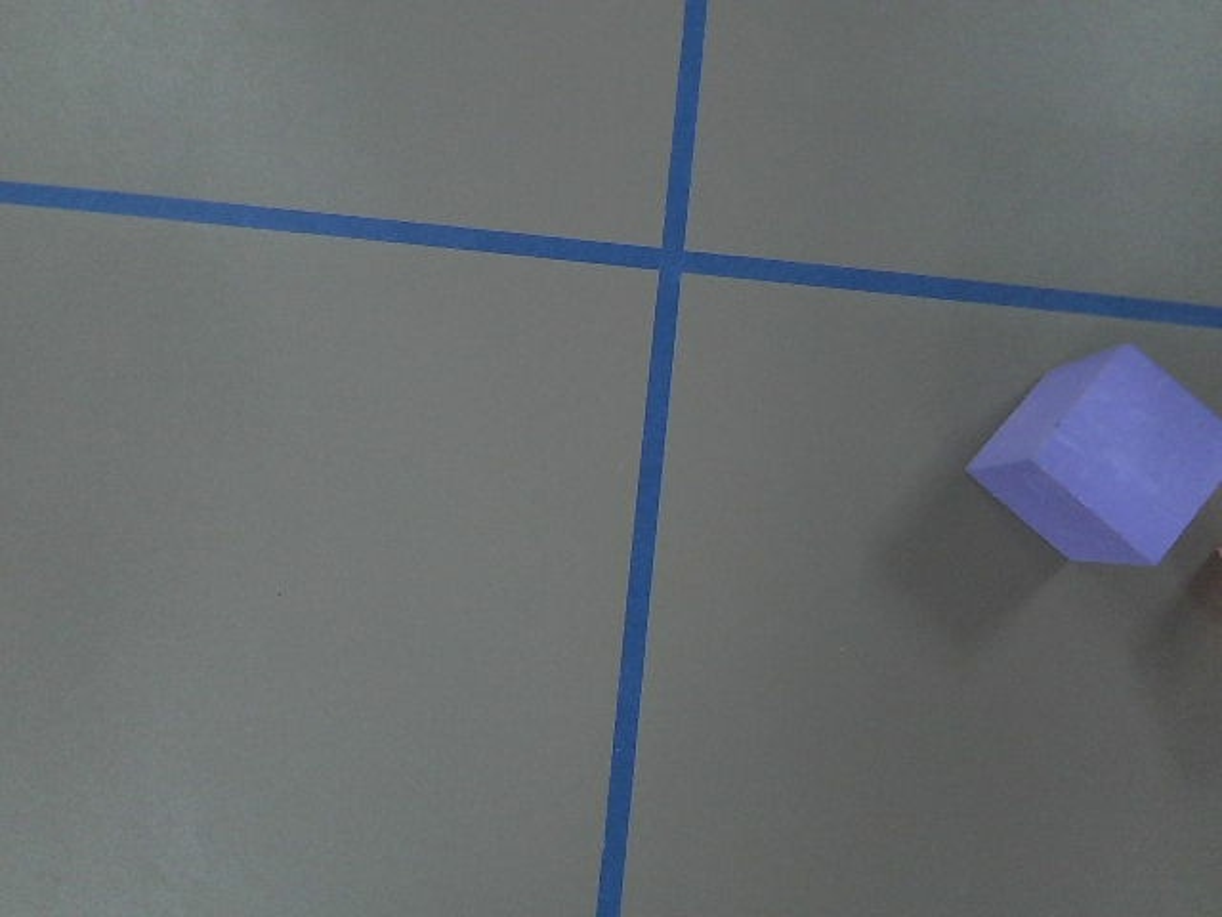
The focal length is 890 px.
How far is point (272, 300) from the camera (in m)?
0.385
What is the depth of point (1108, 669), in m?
0.381
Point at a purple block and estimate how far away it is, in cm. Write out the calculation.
Position in the image: (1102, 453)
Edges: (1030, 393), (1188, 525)
Size in the image = √((1188 − 1030)² + (525 − 393)²) = 206 px
Actual size ≈ 8.0 cm
Depth = focal length × actual size ÷ size in the image = 890 × 8.0 ÷ 206 = 34.6 cm
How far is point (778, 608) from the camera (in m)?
0.380
